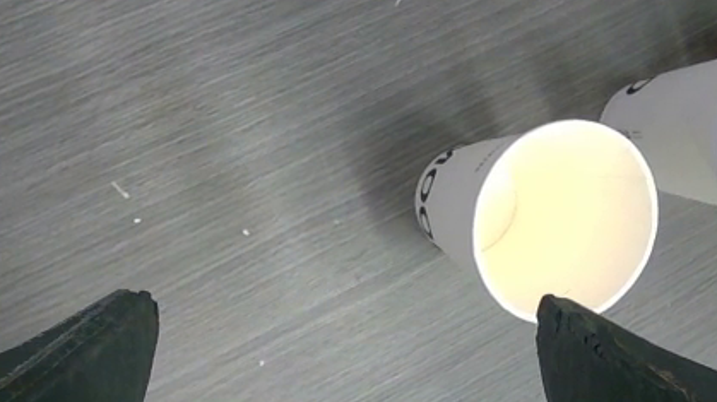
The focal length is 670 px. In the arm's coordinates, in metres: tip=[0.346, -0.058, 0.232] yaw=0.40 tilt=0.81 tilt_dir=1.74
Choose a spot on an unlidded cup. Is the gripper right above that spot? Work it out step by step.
Unlidded cup: pixel (546, 211)
Going straight down, the gripper lands at: (252, 222)
Gap right in the picture ~ 0.150 m
Gap up in the picture ~ 0.007 m
Picture right, in the arm's axes = (cos(yaw), sin(yaw)) = (cos(0.40), sin(0.40)) = (0.921, 0.389)
Picture up, in the arm's axes = (-sin(yaw), cos(yaw)) = (-0.389, 0.921)
Move = gap right * picture right + gap up * picture up = 0.150 * (0.921, 0.389) + 0.007 * (-0.389, 0.921) = (0.135, 0.065) m
Target = tip + move = (0.346, -0.058) + (0.135, 0.065) = (0.481, 0.007) m
Distance to move = sqrt(0.135**2 + 0.065**2) = 0.150 m
Lined up (within 0.02 m)? 0.150 >= 0.02, so no
